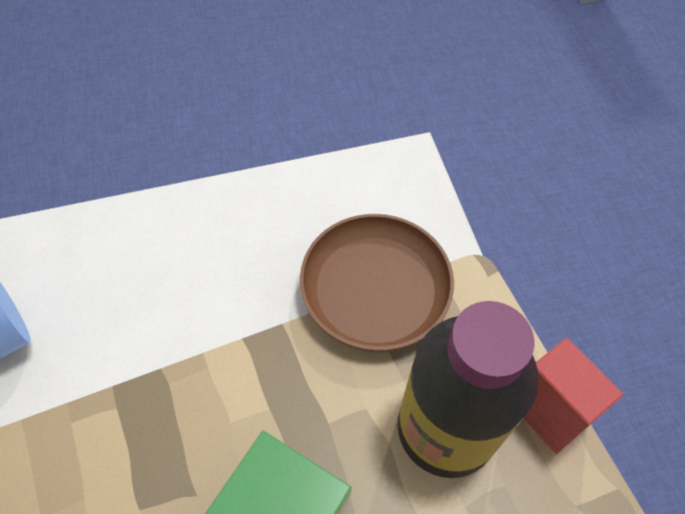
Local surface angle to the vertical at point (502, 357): 90 degrees
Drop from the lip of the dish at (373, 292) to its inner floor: 1.2cm
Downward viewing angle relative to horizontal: 60 degrees
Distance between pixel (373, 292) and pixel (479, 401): 13.1cm
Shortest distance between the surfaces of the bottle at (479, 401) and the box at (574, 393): 0.9cm
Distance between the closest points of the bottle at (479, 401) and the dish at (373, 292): 1.7cm
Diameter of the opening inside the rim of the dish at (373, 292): 8.0cm
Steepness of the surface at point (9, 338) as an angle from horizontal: 81 degrees
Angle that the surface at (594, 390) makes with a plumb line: 90 degrees
